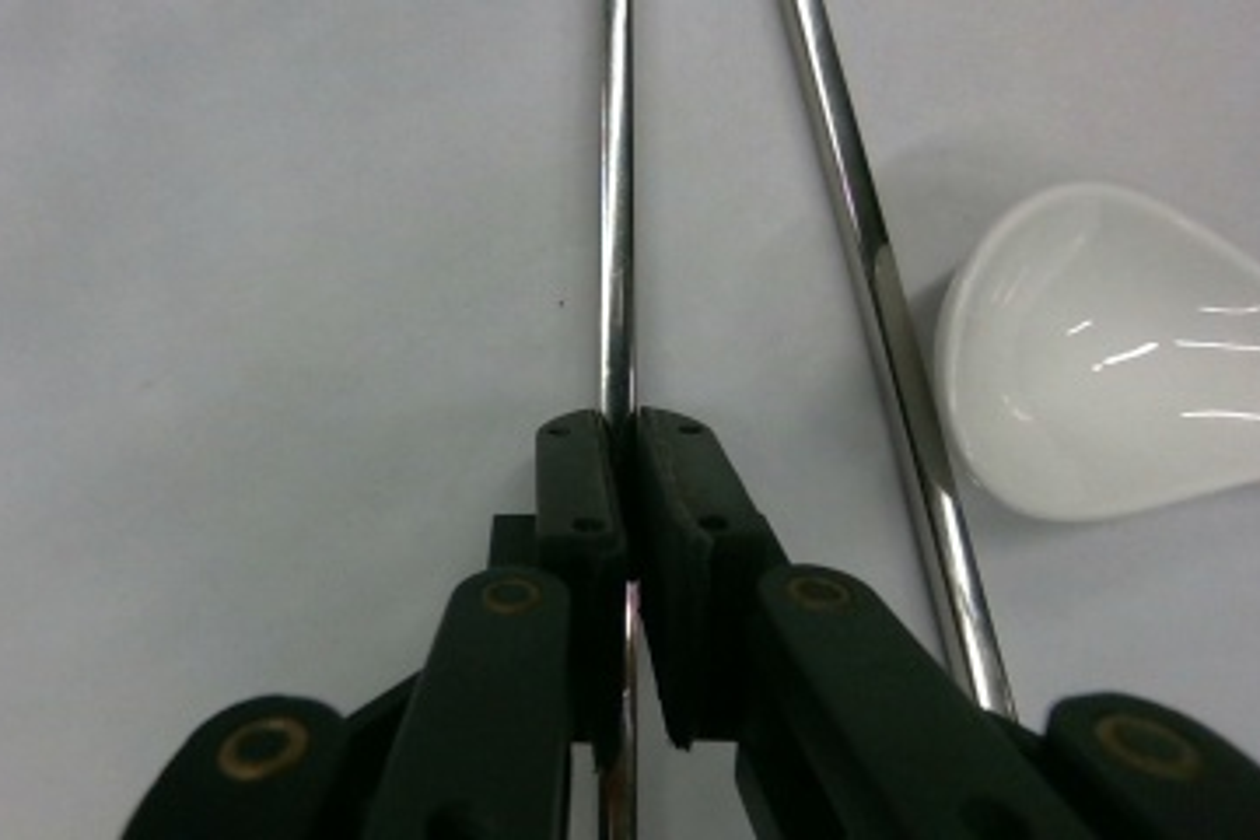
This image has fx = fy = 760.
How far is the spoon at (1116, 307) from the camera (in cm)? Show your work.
Real span: about 4.4 cm
Opposite edges: (1116, 190), (1116, 516)
Apparent span = 516 - 190 = 326 px
Depth = focal length * real span / apparent span = 760 * 4.4 / 326 = 10.3 cm
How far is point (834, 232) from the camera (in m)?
0.109
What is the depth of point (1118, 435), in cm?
11.0
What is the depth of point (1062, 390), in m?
0.107
